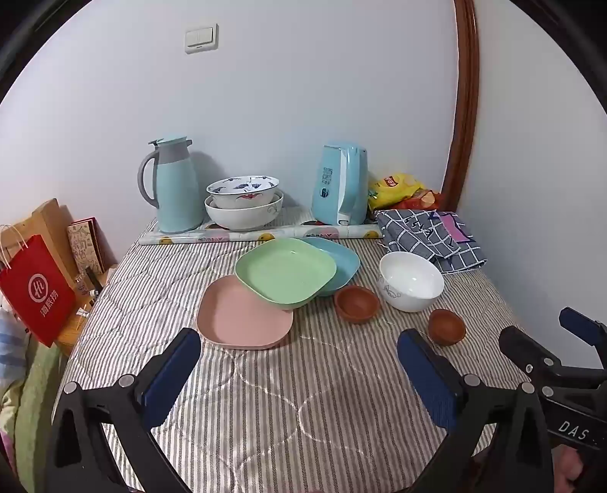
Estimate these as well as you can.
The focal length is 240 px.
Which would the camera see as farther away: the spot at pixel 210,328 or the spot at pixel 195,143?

The spot at pixel 195,143.

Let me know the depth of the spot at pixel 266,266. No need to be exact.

Around 0.39 m.

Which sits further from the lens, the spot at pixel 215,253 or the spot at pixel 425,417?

The spot at pixel 215,253.

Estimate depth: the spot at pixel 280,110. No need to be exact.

Around 0.55 m.

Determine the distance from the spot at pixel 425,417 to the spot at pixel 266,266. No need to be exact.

Around 0.34 m.

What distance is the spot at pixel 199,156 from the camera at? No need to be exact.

Around 0.58 m.

